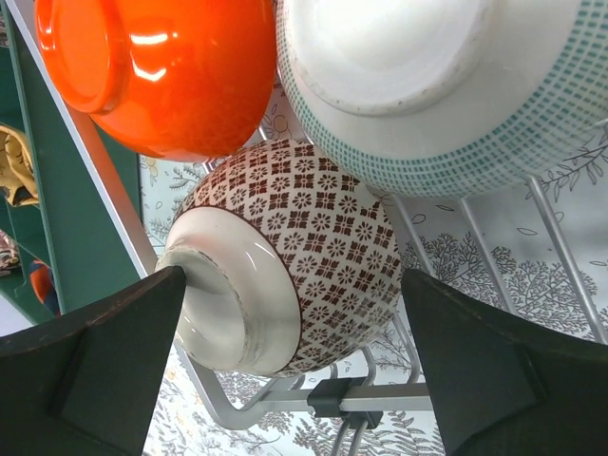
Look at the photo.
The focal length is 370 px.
camera proximity pixel (483, 395) vs the orange bowl at (166, 71) ... pixel (483, 395)
pixel (564, 142) or pixel (563, 316) farther away ... pixel (563, 316)
sensor-to-brown-patterned bowl at (313, 223) distance ... 133 mm
the brown-patterned bowl at (313, 223) ↔ pixel (563, 316) distance ... 128 mm
camera proximity pixel (573, 27) vs pixel (236, 260) ... pixel (573, 27)
viewer distance to pixel (381, 310) ... 148 mm
